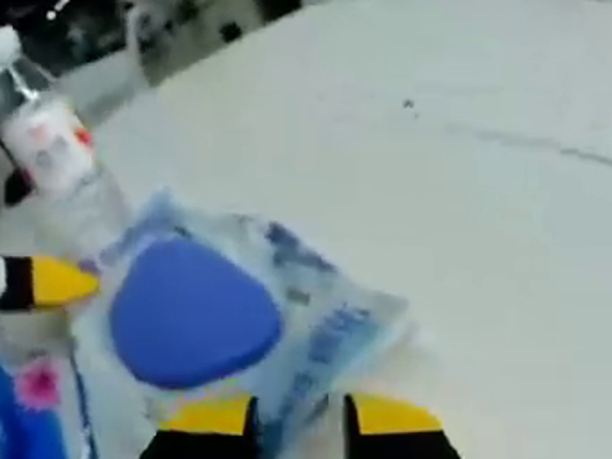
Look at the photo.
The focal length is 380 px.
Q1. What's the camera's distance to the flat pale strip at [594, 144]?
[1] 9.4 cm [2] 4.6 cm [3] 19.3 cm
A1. [3] 19.3 cm

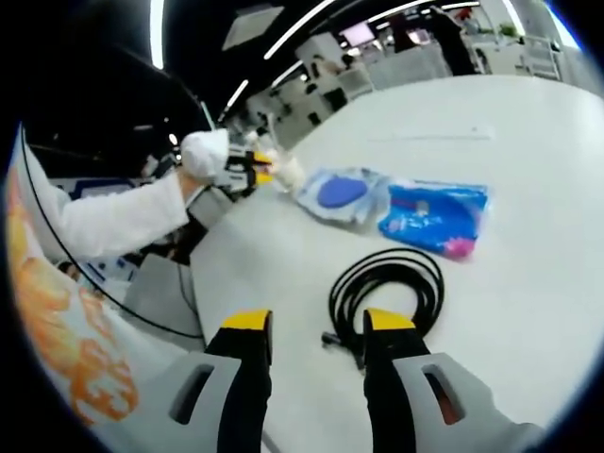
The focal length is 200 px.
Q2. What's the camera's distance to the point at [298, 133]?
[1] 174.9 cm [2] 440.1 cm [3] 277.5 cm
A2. [2] 440.1 cm

